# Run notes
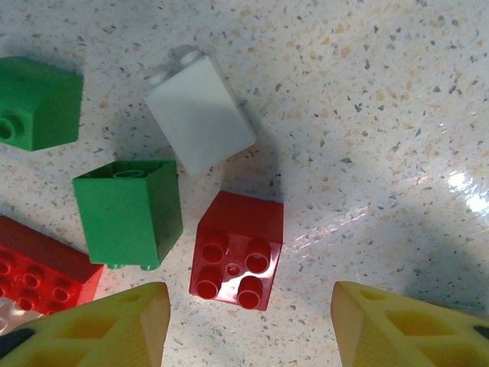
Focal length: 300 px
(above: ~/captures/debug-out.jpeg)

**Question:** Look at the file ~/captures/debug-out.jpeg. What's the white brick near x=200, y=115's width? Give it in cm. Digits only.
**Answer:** 3.3

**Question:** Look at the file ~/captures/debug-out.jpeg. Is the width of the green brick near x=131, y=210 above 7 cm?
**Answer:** No.

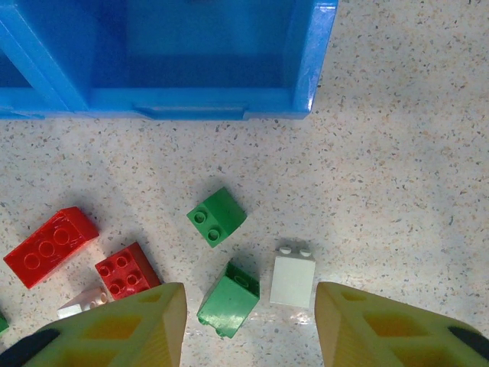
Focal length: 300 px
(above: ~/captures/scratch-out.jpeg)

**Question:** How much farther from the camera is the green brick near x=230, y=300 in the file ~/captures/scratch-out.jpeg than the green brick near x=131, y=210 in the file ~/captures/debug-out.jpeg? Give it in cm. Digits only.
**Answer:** 10.0

